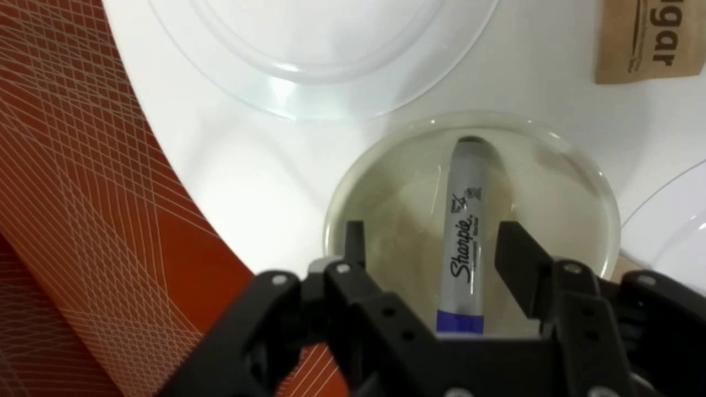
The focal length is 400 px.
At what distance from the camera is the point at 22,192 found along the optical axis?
1.873 ft

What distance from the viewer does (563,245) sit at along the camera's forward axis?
0.230 m

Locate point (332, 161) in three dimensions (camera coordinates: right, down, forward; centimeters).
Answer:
(-1.4, -2.3, 23.5)

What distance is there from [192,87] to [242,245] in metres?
0.101

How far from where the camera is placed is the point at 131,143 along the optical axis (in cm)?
52.2

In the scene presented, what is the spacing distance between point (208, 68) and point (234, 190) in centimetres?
7.2

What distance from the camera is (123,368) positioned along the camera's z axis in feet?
2.268

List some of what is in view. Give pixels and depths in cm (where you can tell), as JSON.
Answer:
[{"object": "marker", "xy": [465, 236], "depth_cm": 19.8}, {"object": "grey barrel", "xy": [461, 295], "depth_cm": 19.3}, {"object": "blue band", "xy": [459, 322]}]

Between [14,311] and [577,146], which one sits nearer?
[577,146]

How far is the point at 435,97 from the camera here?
0.214m

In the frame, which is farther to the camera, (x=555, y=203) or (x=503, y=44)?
(x=555, y=203)

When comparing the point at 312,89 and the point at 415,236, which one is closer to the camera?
the point at 312,89

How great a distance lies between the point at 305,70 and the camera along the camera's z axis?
0.213m

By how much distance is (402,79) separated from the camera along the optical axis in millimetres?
211

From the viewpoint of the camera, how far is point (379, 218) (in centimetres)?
22.9

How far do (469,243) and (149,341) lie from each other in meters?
0.639

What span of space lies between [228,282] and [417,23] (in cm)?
49.3

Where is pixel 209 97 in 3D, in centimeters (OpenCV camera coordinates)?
(-8.2, -5.7, 22.5)
